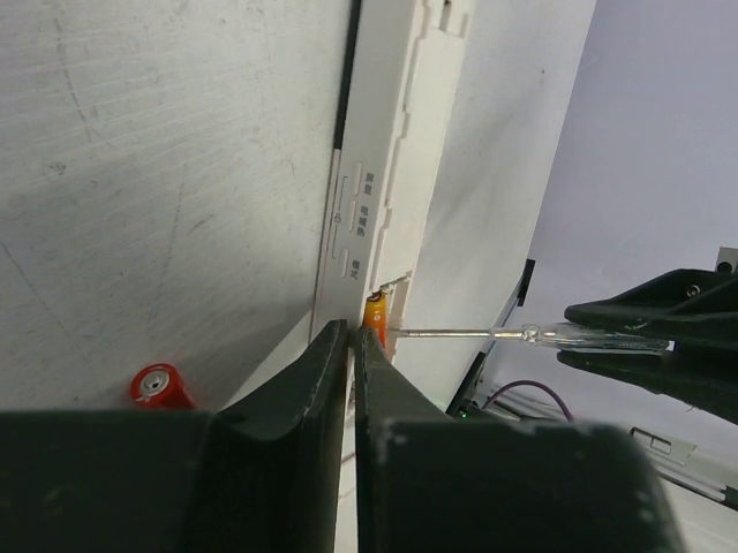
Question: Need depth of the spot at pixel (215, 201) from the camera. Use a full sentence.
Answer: The spot at pixel (215, 201) appears at a camera distance of 103 millimeters.

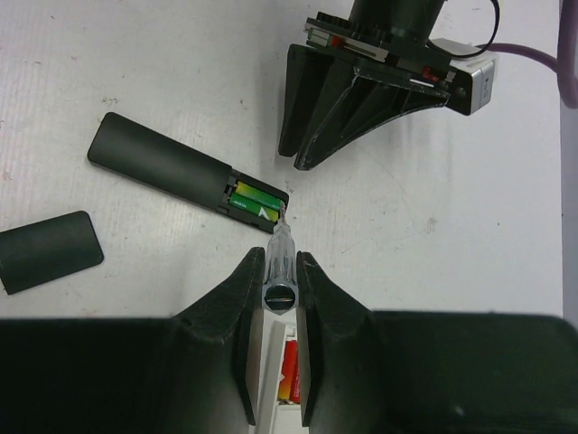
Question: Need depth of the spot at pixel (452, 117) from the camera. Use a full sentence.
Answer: The spot at pixel (452, 117) appears at a camera distance of 412 millimeters.

